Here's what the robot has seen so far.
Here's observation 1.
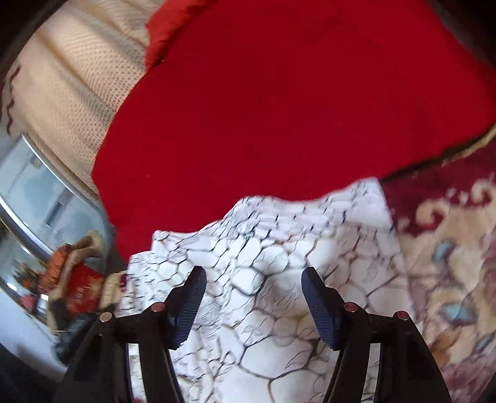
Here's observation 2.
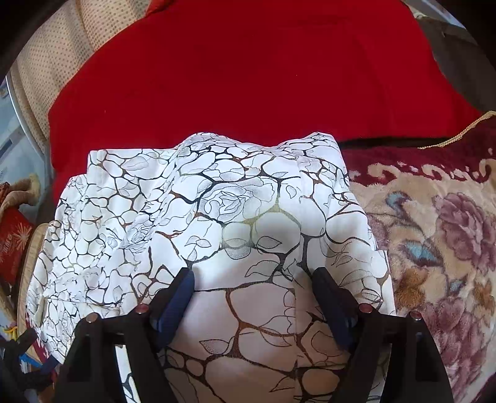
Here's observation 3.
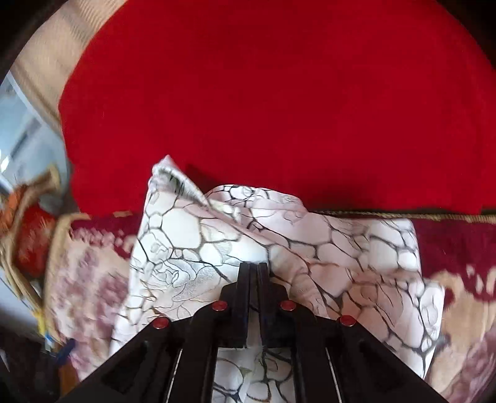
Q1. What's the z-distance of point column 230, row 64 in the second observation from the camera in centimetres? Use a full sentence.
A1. From where the picture was taken, point column 230, row 64 in the second observation is about 20.0 centimeters away.

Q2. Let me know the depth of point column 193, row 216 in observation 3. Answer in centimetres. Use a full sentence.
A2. Point column 193, row 216 in observation 3 is at a depth of 12.6 centimeters.

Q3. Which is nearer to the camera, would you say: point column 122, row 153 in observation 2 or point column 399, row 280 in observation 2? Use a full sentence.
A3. Weighing point column 122, row 153 in observation 2 against point column 399, row 280 in observation 2 for camera distance, the nearer is point column 399, row 280 in observation 2.

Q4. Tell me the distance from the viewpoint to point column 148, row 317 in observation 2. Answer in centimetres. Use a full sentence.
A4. Point column 148, row 317 in observation 2 is at a depth of 7.1 centimeters.

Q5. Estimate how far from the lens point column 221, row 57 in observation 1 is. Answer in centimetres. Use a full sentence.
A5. Looking through the camera, point column 221, row 57 in observation 1 is about 20.7 centimeters away.

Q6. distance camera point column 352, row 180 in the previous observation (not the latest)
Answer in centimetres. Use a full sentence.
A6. Looking through the camera, point column 352, row 180 in the previous observation (not the latest) is about 23.3 centimeters away.

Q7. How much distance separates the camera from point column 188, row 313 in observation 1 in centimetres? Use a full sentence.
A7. Seen from the camera, point column 188, row 313 in observation 1 lies at a depth of 9.0 centimeters.

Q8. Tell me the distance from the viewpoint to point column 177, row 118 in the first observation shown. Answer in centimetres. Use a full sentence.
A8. Seen from the camera, point column 177, row 118 in the first observation shown lies at a depth of 28.2 centimeters.

